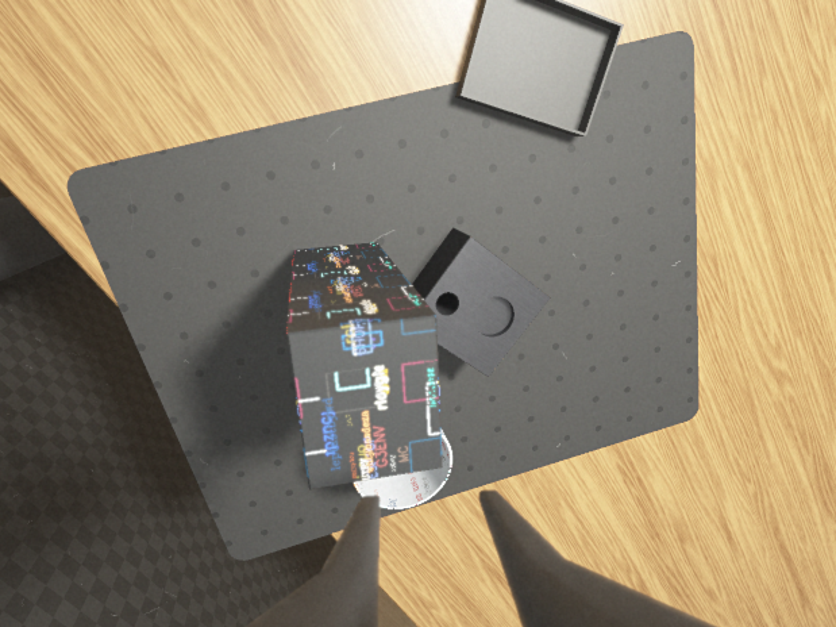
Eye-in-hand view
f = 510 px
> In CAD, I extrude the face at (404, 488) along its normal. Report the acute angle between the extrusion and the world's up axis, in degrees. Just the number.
89
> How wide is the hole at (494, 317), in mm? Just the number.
29
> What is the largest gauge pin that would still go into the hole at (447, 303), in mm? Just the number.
16
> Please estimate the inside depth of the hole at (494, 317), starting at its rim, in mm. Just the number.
5
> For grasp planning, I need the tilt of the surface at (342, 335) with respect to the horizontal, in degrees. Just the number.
2
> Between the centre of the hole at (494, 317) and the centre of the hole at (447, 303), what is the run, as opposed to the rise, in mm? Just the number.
35
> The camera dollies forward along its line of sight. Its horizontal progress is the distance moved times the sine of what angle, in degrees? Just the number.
21
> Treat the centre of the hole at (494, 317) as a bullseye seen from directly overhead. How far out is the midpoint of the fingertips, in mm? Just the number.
92
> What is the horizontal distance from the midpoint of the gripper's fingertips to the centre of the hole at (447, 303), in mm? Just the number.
58
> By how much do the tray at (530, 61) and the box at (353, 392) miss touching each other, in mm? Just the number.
108
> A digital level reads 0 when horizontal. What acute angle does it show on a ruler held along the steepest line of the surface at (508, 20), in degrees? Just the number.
0
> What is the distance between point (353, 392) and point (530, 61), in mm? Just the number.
262
